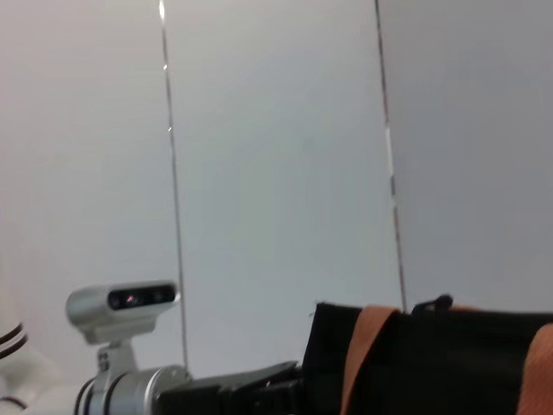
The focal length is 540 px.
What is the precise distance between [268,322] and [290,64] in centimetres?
41.8

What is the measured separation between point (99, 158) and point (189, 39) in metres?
0.238

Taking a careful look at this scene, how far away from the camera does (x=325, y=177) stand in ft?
2.899

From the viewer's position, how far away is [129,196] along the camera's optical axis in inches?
32.96

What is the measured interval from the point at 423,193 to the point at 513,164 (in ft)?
0.491

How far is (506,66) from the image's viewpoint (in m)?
0.742

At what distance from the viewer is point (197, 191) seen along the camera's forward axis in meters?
0.857

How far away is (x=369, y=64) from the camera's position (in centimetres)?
90.9

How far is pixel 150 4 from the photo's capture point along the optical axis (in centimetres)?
87.5

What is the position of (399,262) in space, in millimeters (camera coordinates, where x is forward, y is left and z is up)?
(890, -202, -91)

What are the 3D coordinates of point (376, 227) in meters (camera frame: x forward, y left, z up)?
(0.887, -0.164, -0.033)

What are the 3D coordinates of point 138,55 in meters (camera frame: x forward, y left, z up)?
(0.864, 0.217, 0.240)

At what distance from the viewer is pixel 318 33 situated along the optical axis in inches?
35.51

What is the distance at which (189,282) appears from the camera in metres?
0.843

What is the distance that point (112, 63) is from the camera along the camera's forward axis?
0.853 meters

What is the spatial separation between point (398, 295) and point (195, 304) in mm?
325

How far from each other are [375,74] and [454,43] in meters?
0.144

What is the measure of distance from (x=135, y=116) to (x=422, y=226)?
0.481 m
